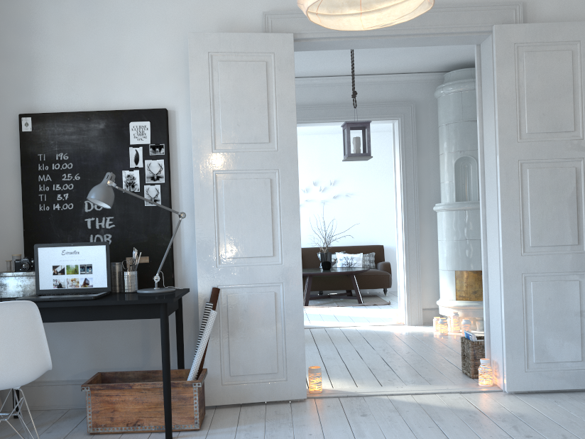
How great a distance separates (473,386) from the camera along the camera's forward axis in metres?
4.20

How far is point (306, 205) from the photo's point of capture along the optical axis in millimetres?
11120

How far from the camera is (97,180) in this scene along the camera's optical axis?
3997mm

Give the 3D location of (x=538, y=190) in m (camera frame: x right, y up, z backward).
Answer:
(1.55, 0.18, -4.06)

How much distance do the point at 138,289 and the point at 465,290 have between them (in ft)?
12.5

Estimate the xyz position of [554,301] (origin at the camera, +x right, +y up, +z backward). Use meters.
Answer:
(1.66, -0.52, -4.04)

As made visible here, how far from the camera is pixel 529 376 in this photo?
158 inches

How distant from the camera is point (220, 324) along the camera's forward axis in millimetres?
3901

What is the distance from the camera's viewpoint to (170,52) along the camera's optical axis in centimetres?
409

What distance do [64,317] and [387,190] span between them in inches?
332

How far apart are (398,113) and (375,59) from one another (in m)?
0.86

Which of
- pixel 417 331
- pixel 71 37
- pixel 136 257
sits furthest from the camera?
pixel 417 331

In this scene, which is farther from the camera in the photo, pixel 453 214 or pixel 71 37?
pixel 453 214

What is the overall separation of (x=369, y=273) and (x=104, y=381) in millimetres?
6887

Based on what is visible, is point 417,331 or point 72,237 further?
point 417,331

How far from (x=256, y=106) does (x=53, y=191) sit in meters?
1.41

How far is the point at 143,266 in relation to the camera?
3.99 m

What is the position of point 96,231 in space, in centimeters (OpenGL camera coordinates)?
(-125, -8, -399)

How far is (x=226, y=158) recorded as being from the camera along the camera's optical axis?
394 centimetres

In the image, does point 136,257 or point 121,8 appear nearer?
point 136,257

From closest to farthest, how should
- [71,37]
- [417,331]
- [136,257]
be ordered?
1. [136,257]
2. [71,37]
3. [417,331]

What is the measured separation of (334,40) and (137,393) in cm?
250

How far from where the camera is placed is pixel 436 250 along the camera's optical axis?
717 cm
